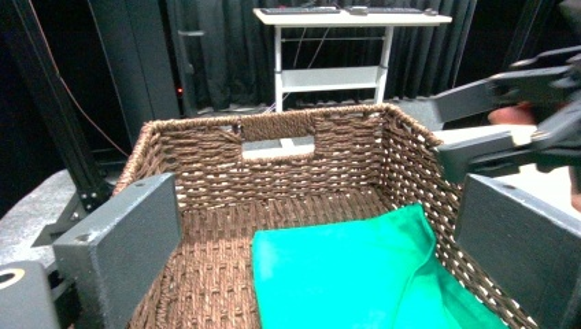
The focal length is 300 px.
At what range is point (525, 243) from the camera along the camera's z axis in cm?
7.1

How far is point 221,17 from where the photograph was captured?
198.8 cm

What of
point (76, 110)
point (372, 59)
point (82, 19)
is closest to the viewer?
point (82, 19)

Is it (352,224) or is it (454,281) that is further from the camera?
(352,224)

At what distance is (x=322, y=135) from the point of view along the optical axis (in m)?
0.330

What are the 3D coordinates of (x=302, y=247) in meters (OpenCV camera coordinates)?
(0.011, 0.078, 0.281)

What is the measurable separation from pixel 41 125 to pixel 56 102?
0.609 ft

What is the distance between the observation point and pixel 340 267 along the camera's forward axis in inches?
10.36

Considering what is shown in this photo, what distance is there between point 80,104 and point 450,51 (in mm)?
2586

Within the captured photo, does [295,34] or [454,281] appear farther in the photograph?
[295,34]

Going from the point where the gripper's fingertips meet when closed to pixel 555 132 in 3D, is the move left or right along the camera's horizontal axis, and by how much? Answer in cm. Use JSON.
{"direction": "right", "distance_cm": 11.5}

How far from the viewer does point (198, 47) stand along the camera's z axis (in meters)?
2.067

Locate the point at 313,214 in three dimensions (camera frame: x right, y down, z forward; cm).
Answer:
(2.7, 5.9, 35.2)

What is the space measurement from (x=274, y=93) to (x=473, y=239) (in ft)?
7.757

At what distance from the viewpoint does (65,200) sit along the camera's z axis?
4.705 ft

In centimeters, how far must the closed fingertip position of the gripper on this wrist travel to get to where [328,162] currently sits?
24.0

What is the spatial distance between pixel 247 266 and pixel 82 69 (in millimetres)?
1326

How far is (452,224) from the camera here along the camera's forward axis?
0.255 m

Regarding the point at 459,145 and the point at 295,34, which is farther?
the point at 295,34

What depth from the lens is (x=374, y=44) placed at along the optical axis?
7.213 feet

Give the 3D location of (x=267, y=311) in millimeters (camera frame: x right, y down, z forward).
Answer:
(-18, 117, 235)

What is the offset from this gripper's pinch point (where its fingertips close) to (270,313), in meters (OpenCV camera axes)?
(-0.025, 0.110, 0.120)

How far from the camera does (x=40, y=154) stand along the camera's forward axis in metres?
1.207

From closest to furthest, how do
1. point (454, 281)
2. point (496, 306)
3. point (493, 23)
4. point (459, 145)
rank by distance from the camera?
point (459, 145) < point (496, 306) < point (454, 281) < point (493, 23)

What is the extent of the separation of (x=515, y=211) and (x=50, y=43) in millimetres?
1552

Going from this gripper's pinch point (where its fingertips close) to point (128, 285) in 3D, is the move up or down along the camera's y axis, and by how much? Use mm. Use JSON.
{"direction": "down", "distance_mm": 20}

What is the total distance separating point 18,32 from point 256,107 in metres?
1.553
